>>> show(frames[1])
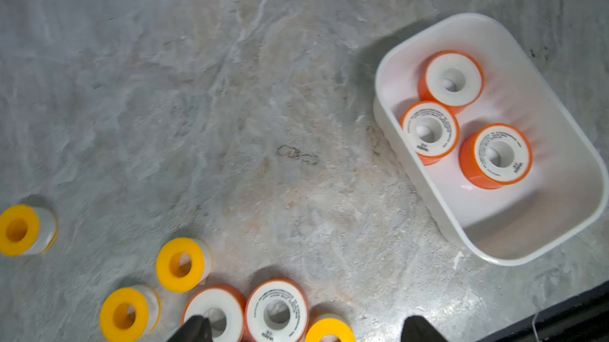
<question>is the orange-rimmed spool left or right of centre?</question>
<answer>right</answer>
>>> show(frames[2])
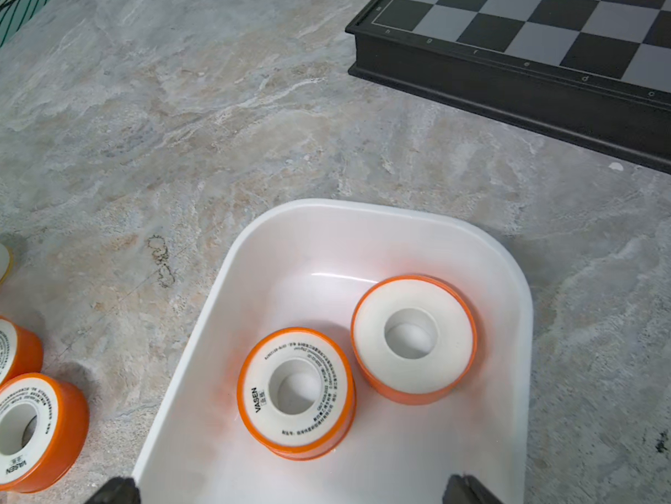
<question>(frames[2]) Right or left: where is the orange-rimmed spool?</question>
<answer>left</answer>
